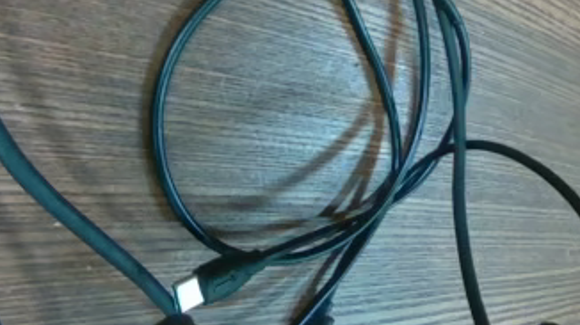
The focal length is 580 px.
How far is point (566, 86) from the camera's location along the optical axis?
10.40 inches

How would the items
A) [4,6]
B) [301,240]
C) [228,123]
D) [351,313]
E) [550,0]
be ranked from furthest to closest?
1. [550,0]
2. [351,313]
3. [301,240]
4. [228,123]
5. [4,6]

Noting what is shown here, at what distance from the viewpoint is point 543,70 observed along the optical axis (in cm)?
25.1

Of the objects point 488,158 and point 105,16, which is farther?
point 488,158

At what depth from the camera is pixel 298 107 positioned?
7.20 inches

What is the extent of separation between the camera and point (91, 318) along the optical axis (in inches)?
6.48

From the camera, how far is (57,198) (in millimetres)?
145

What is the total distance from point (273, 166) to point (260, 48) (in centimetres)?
3.7

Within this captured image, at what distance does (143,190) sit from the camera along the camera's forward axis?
0.163 m

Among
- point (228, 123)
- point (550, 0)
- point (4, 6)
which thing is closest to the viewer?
point (4, 6)

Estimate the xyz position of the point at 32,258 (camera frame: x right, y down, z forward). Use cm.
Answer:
(-6.2, 2.3, 15.2)

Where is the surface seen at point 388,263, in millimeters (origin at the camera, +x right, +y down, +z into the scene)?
(39, 40, 225)

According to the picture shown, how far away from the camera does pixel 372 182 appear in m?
0.209

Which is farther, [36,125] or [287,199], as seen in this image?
[287,199]

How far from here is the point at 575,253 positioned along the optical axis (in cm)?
31.1

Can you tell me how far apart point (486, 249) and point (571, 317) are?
4.51 inches

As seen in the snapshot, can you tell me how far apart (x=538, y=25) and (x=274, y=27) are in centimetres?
13.4

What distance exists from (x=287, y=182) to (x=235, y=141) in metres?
0.024

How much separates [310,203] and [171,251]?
4.8cm

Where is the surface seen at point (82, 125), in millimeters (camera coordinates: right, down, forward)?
(-50, -9, 150)

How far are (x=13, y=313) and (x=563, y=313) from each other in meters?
0.285

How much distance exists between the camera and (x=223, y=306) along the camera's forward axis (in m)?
0.187

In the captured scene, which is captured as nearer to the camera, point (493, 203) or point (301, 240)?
point (301, 240)
